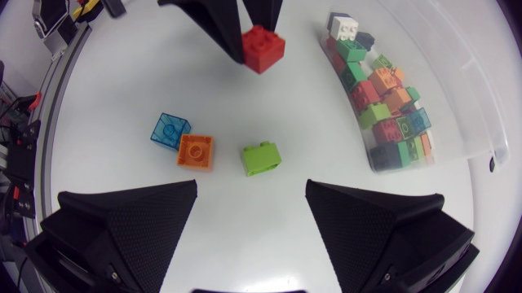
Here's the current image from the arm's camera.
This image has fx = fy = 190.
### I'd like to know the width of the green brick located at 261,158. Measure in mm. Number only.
23

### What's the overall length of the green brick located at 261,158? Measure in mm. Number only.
34

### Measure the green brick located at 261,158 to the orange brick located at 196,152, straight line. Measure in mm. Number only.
66

